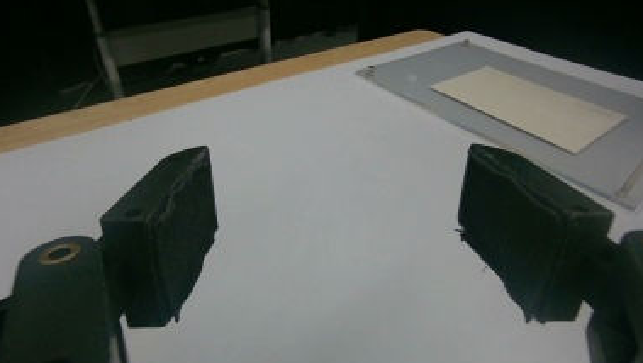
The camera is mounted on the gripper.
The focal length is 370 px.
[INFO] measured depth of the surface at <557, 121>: 41.7 centimetres
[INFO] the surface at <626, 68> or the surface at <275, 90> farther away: the surface at <626, 68>
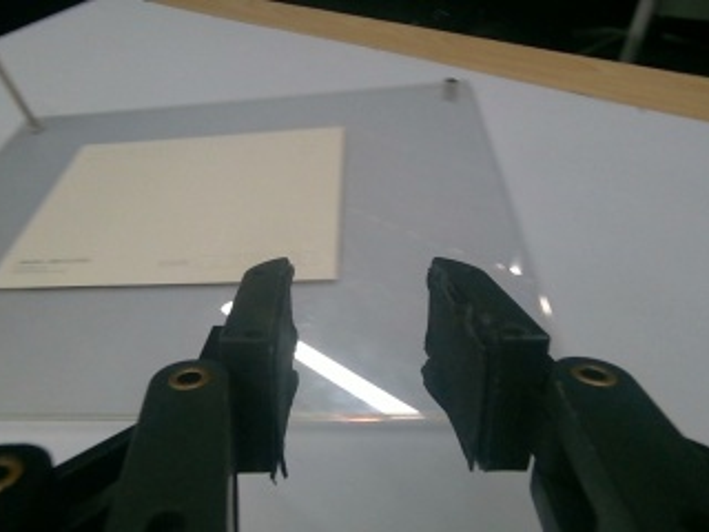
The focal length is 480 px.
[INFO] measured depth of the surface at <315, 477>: 16.4 centimetres
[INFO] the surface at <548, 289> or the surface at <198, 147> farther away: the surface at <198, 147>
